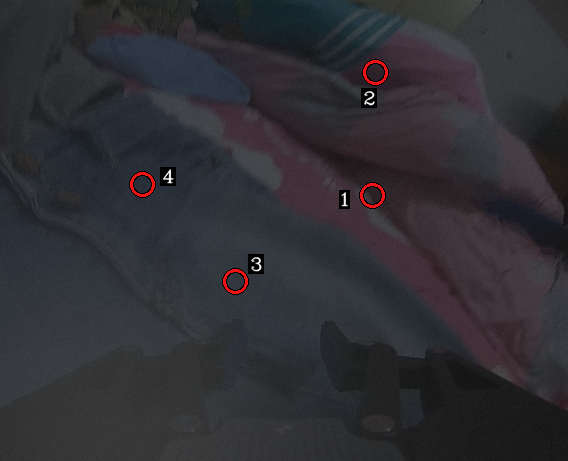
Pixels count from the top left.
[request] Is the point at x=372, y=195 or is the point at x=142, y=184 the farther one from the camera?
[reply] The point at x=372, y=195.
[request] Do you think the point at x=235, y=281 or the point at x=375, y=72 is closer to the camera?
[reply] The point at x=235, y=281.
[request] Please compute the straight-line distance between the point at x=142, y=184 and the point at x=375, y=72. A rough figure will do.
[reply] Around 0.48 meters.
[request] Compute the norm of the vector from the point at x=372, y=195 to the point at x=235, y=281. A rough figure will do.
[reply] Around 0.43 meters.
